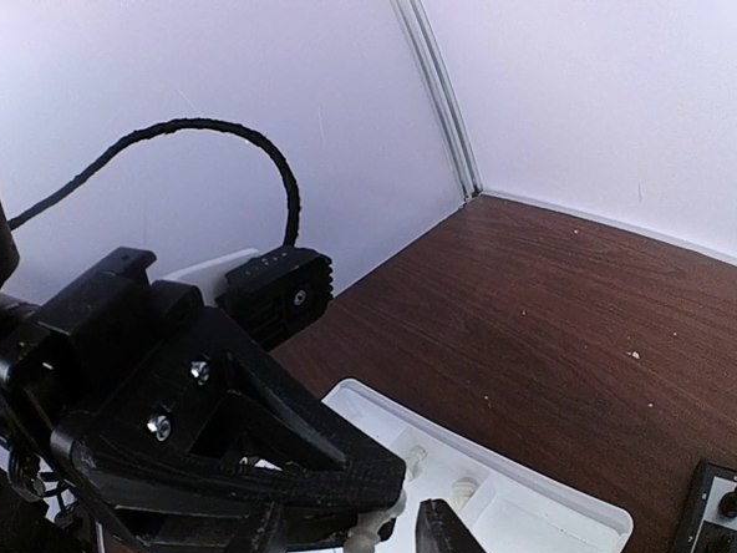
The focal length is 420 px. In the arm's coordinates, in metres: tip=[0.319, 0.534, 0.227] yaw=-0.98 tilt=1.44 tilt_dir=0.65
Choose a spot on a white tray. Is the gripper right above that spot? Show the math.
White tray: pixel (553, 538)
Where the gripper would land: (352, 522)
Error right in the picture ~ 0.064 m
Error up in the picture ~ 0.057 m, after correcting for the viewing angle (in raw pixels, the point is below the landing spot)
Picture right, in the arm's axes = (cos(yaw), sin(yaw)) = (cos(-0.98), sin(-0.98)) = (0.557, -0.830)
Picture up, in the arm's axes = (-sin(yaw), cos(yaw)) = (0.830, 0.557)
Move = error right * picture right + error up * picture up = 0.064 * (0.557, -0.830) + 0.057 * (0.830, 0.557) = (0.083, -0.021) m
Target = tip + move = (0.319, 0.534) + (0.083, -0.021) = (0.402, 0.513) m
Length of the move = sqrt(0.083**2 + (-0.021)**2) = 0.086 m
Lined up (within 0.02 m)? 0.086 >= 0.02, so no
